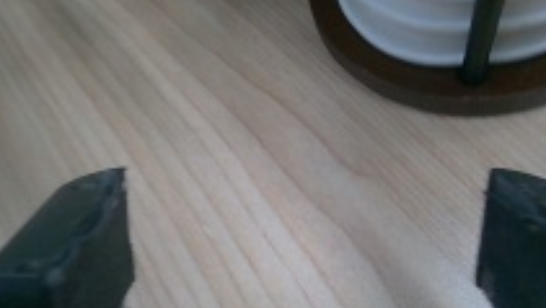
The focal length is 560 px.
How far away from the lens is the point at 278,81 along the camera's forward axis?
19.3 centimetres

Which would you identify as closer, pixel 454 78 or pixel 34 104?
pixel 454 78

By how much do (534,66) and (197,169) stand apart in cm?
10.6

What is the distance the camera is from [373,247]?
0.16 m

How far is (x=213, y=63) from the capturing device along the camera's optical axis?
0.20 m

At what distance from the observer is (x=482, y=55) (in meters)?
0.15

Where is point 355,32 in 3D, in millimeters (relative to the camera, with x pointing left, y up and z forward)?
(-26, 39, 182)

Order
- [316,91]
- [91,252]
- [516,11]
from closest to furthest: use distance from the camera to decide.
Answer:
[91,252] < [516,11] < [316,91]

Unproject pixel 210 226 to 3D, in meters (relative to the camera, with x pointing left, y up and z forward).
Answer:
(0.020, -0.023, 0.176)

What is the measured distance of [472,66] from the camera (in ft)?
0.51

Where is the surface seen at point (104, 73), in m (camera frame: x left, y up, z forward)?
(0.064, 0.030, 0.214)

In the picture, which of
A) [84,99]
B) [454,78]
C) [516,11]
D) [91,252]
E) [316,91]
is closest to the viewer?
[91,252]

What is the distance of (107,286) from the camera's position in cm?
8.5

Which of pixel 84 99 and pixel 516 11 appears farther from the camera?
pixel 84 99

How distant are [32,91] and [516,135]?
0.17 m

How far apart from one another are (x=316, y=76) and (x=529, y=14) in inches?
2.72

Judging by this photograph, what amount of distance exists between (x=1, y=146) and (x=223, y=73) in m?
0.09

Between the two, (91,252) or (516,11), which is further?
(516,11)

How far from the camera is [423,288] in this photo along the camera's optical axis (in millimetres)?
153

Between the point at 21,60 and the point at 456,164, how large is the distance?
17.3 centimetres

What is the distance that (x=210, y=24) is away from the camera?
21.2 centimetres

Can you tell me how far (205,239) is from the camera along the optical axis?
17.5 cm

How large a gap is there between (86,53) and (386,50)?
0.12 meters
